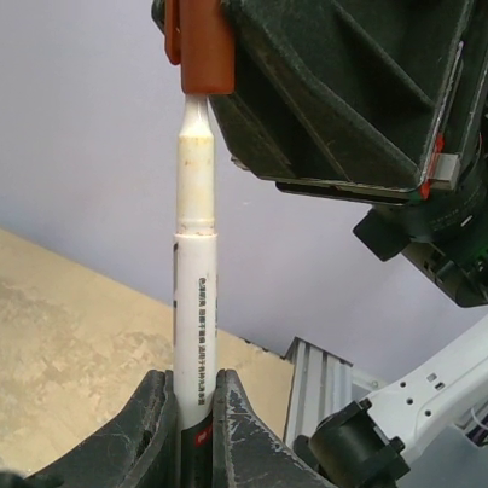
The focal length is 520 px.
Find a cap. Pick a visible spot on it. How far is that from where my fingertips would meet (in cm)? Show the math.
Where the fingertips would meet: at (198, 379), depth ≈ 14.8 cm
Cap: at (204, 48), depth ≈ 10.2 cm
Forward = object depth - fingertip depth = 10.2 - 14.8 = -4.6 cm
Right of the fingertips ≈ 0.3 cm
Down from the fingertips ≈ -7.3 cm
Distance = √(forward² + right² + down²) = √((-4.6)² + 0.3² + (-7.3)²) = 8.6 cm
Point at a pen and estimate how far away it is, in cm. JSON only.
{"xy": [195, 302], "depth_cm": 11.5}
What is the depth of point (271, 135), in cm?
14.5
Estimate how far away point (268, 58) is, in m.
0.110
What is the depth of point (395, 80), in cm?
14.0
